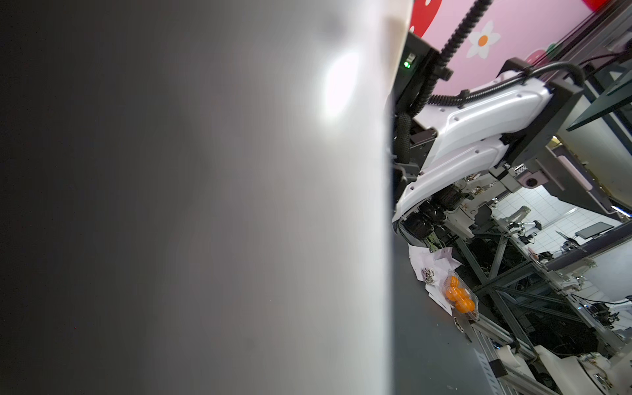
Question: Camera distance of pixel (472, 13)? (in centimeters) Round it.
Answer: I'd say 14 centimeters.

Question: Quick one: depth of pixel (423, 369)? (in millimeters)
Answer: Approximately 366 millimeters.

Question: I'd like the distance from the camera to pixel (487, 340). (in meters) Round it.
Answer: 0.56 meters, roughly.

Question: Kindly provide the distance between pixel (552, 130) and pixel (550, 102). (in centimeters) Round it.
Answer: 5 centimeters or so.

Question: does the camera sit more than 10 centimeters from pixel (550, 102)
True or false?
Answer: true

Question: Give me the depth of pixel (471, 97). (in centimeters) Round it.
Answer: Somewhere near 25 centimeters.

